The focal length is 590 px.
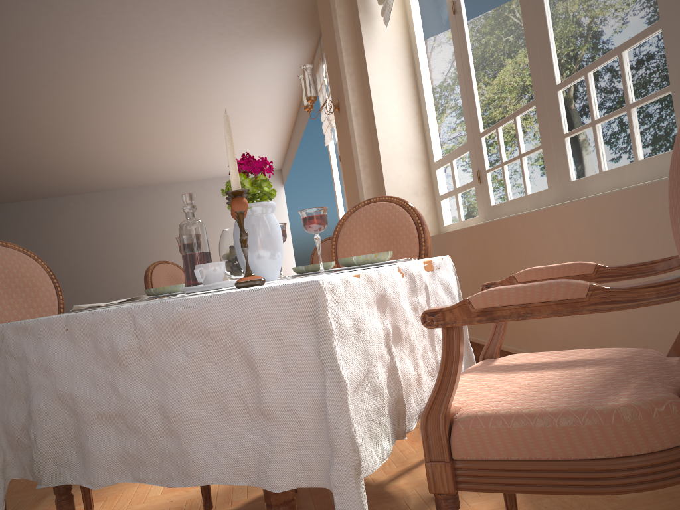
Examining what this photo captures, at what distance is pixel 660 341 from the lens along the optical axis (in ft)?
6.12

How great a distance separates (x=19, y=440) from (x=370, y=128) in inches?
142

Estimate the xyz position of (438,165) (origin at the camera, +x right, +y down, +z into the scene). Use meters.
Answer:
(0.68, -0.67, 4.07)

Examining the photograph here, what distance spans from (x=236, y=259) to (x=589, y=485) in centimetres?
87

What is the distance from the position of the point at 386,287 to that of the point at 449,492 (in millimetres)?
356

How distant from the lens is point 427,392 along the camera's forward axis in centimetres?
120

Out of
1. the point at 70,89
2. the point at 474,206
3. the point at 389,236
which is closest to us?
the point at 389,236

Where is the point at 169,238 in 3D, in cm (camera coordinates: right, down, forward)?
(-525, -72, 1813)

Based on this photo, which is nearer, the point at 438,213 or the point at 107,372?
the point at 107,372

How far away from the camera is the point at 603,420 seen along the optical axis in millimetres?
851

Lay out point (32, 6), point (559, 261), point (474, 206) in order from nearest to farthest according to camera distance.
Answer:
1. point (559, 261)
2. point (474, 206)
3. point (32, 6)

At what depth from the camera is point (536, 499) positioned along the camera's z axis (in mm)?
1570

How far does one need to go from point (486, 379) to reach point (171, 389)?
0.59 m

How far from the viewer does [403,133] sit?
4242 millimetres

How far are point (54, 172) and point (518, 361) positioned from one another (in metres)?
15.3

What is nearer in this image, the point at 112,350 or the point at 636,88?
the point at 112,350

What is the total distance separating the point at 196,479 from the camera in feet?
3.11

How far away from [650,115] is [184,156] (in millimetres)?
13911

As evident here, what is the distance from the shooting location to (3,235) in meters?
17.4

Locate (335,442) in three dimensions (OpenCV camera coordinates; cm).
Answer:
(-1, 25, 83)

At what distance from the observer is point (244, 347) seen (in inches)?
35.4

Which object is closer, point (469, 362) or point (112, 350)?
point (112, 350)

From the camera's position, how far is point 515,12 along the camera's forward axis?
2761 mm
